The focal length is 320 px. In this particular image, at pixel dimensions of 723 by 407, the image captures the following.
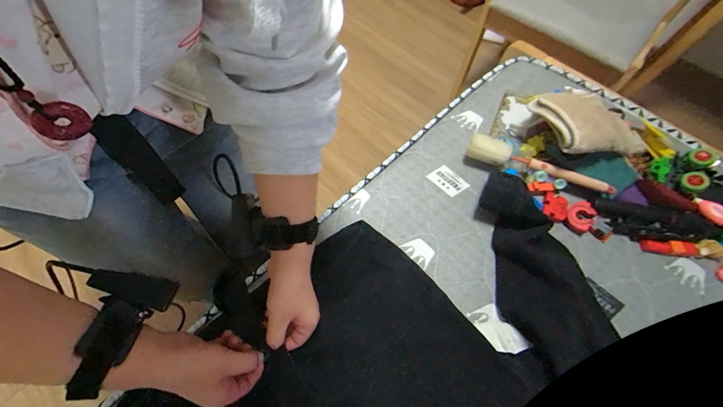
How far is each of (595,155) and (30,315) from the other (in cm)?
78.4

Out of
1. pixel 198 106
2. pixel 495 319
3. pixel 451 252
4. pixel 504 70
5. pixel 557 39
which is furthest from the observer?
pixel 557 39

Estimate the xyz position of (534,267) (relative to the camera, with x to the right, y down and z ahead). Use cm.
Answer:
(28.7, 10.6, 52.4)

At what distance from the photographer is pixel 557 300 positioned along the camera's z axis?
1.609ft

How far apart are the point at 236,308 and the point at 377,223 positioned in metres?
0.27

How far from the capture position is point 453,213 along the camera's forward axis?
59.3 cm

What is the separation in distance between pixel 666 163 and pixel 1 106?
847mm

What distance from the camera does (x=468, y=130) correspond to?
0.69 m

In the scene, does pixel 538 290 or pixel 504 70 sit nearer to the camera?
pixel 538 290

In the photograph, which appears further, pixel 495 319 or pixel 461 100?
pixel 461 100

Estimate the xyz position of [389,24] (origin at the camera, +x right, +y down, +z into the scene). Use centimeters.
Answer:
(15.1, -95.4, 168.6)

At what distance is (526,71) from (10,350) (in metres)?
0.95

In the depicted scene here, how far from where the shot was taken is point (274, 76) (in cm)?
24.4

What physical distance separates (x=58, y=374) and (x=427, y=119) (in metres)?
1.27

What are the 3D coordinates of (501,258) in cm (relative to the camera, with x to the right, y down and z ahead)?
(24.3, 9.6, 54.9)

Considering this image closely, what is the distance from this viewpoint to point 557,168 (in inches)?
23.11

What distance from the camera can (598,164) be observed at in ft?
1.89

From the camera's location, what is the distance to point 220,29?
203 mm

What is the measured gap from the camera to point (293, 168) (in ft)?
1.01

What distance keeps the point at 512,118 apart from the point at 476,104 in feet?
0.28

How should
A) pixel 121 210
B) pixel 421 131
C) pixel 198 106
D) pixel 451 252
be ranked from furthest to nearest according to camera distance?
pixel 421 131 > pixel 451 252 > pixel 121 210 > pixel 198 106

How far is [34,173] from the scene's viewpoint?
282 mm

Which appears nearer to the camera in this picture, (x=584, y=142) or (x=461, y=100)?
(x=584, y=142)
